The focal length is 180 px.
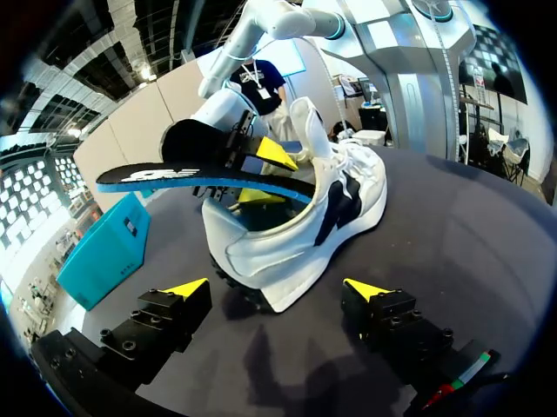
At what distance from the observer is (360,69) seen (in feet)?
1.617

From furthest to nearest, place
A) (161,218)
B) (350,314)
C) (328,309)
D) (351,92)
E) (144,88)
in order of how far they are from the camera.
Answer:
(351,92)
(144,88)
(161,218)
(328,309)
(350,314)

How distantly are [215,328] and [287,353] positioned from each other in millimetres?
91

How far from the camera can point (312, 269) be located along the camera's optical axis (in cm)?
17.9

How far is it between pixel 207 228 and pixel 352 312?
0.120 meters

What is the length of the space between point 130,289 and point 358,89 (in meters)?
3.268

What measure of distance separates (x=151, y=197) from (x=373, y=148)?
167.6cm

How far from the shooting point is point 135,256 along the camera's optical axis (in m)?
0.334

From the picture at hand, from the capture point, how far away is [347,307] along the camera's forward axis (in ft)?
0.298

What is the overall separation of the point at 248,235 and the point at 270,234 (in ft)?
0.057

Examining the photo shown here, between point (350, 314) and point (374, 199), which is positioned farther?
point (374, 199)

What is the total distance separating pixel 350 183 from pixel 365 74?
2.157 feet

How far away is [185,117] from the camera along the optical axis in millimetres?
1780

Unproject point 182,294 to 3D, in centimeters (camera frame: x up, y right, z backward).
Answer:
(-4.1, -4.6, -7.5)

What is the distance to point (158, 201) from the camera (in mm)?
785

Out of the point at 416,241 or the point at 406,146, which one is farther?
the point at 406,146

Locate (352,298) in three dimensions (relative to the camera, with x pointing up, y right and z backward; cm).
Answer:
(-4.6, 4.1, -8.6)

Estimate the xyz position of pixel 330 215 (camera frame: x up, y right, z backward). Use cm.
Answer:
(-0.3, 5.1, -17.3)

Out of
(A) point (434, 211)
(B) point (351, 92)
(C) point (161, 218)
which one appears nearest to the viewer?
(A) point (434, 211)

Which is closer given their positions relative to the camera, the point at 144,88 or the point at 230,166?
the point at 230,166

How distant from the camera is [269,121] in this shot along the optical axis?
150.0cm

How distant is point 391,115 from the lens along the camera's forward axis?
0.589 m

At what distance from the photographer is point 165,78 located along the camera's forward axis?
4.773ft
